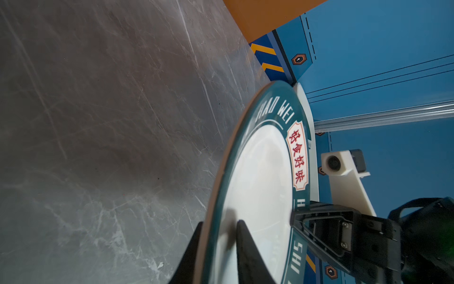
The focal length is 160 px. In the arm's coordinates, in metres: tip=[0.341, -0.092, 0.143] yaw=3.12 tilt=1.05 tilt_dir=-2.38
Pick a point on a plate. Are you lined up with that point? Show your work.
Plate: at (262, 184)
Going straight down, the gripper lands at: (124, 204)
Error right in the picture: about 0.050 m
Error up in the picture: about 0.022 m
Picture right, in the arm's axes = (cos(yaw), sin(yaw)) = (cos(3.12), sin(3.12)) = (-1.000, 0.022)
Picture up, in the arm's axes = (-sin(yaw), cos(yaw)) = (-0.022, -1.000)
Move = error right * picture right + error up * picture up = 0.050 * (-1.000, 0.022) + 0.022 * (-0.022, -1.000) = (-0.050, -0.021) m
New position = tip + move = (0.341, -0.092) + (-0.050, -0.021) = (0.291, -0.113) m
Length of the move = sqrt((-0.050)^2 + (-0.021)^2) = 0.054 m
Lined up (within 0.02 m)? 0.054 >= 0.02, so no
